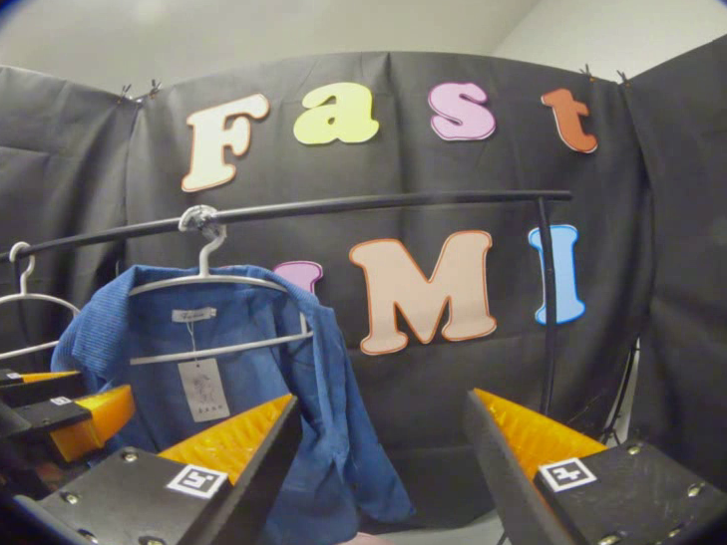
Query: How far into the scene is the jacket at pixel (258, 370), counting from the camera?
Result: 38.3 cm
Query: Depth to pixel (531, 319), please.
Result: 73.9 cm
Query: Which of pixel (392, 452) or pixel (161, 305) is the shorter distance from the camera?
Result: pixel (161, 305)
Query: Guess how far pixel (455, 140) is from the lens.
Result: 77.6 cm
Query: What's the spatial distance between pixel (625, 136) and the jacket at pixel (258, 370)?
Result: 131.6 cm
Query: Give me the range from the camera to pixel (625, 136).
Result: 73.2 cm
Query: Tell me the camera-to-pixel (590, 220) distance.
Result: 73.3 cm
